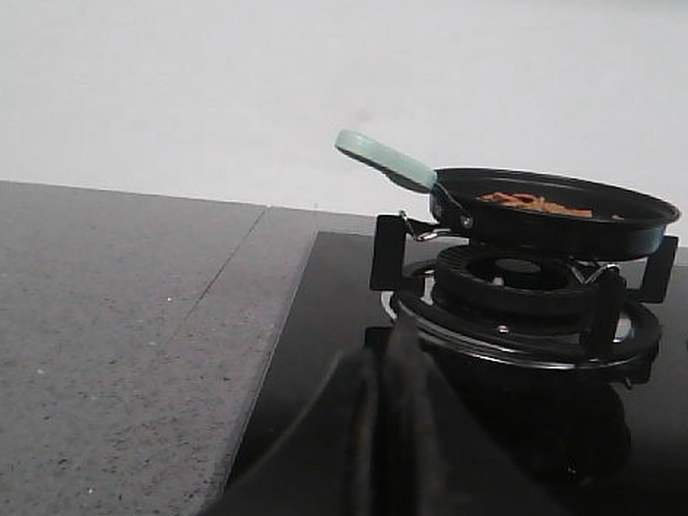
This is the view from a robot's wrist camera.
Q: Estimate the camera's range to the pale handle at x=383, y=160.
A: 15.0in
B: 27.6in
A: A
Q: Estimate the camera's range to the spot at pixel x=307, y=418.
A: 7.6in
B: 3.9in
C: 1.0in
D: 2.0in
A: B
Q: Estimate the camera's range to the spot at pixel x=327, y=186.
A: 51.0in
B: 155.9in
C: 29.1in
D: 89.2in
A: C
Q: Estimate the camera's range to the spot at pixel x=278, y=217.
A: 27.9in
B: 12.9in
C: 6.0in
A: A
